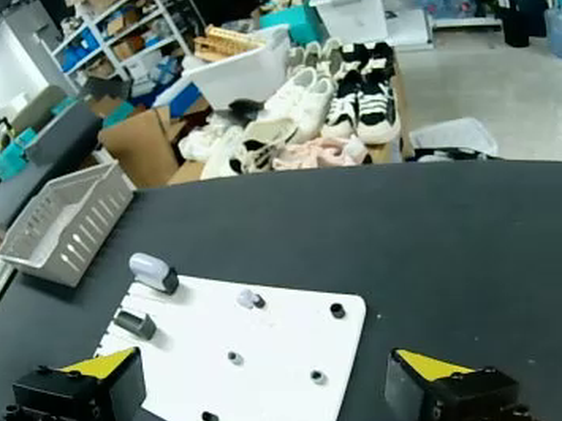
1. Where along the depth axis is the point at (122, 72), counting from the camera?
Roughly 141.8 inches.
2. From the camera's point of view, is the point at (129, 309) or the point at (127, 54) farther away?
The point at (127, 54).
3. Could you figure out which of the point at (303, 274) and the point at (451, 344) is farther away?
The point at (303, 274).
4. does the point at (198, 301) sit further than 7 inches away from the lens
Yes.
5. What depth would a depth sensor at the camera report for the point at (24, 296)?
Roughly 20.9 inches.
